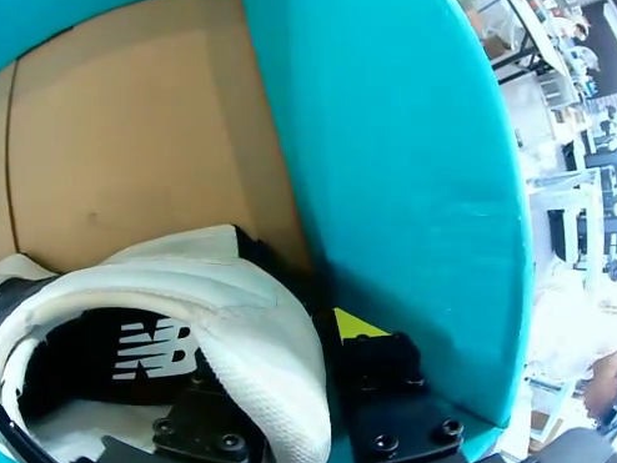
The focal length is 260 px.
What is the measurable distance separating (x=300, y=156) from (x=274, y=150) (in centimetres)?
2.6

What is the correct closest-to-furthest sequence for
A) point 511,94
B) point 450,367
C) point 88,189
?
1. point 450,367
2. point 88,189
3. point 511,94

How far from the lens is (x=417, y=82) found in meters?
0.057

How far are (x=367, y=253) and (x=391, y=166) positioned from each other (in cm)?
4.2

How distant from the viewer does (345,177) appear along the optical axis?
4.23 inches

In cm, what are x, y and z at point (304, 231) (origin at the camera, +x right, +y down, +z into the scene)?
(-0.3, 0.0, 16.8)

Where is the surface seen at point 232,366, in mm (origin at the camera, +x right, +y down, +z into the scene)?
(-18, 32, 55)

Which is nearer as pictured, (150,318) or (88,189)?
(150,318)

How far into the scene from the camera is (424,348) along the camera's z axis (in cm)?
8.5

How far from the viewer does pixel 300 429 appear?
0.051m

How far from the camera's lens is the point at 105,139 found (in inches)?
4.69

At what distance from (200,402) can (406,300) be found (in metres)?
0.077

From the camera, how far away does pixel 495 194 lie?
4.9 cm

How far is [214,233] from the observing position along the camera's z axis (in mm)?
123

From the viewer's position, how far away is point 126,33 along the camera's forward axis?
0.370 feet

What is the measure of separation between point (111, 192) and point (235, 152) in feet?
0.269

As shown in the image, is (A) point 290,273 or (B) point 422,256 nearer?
(B) point 422,256
